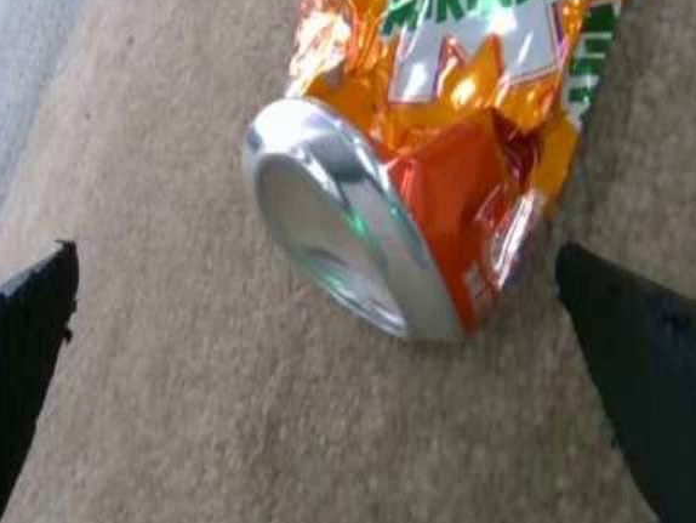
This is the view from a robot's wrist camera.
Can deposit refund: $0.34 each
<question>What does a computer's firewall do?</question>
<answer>A firewall monitors network traffic and blocks connections that aren't allowed.</answer>
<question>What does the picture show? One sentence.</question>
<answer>A crushed orange soda can lies on a beige, carpet-like surface between two dark gripper fingers.</answer>
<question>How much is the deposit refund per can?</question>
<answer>The deposit refund is $0.34 per can.</answer>
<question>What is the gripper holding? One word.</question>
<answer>Nothing</answer>
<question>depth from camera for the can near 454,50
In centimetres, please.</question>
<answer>14.5 cm</answer>
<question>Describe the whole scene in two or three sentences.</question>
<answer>A dented orange and silver drink can with green and white lettering lies on a beige, textured surface. Dark gripper fingers reach in from the left and right edges. A greyish area is visible in the top left corner.</answer>
